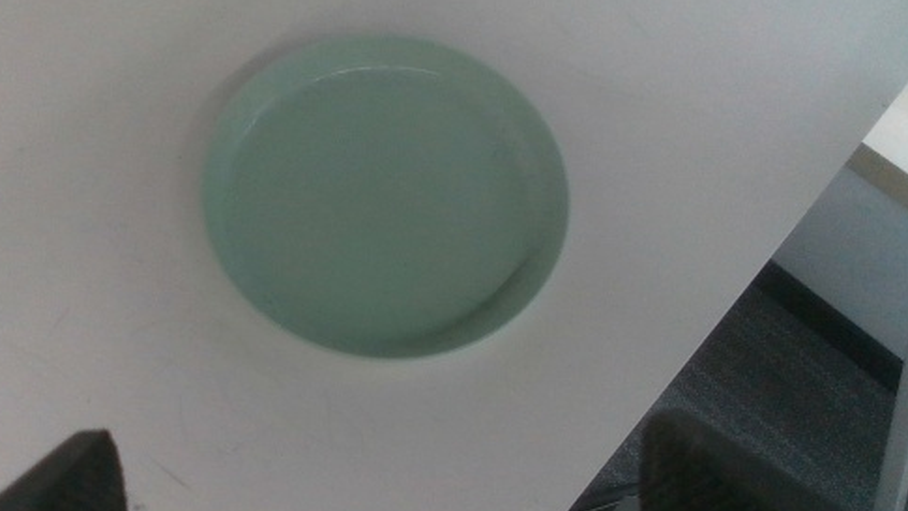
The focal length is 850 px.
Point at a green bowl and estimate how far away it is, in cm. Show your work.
Position in the image: (388, 201)
Opposite edges: (203, 197), (566, 197)
Span in pixels = 566 - 203 = 363 px
True span ~ 18.5 cm
Distance = focal length * true span / span in pixels = 850 * 18.5 / 363 = 43.3 cm
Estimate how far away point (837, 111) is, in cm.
49.0
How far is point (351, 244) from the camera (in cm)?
42.7
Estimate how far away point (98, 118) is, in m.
0.47
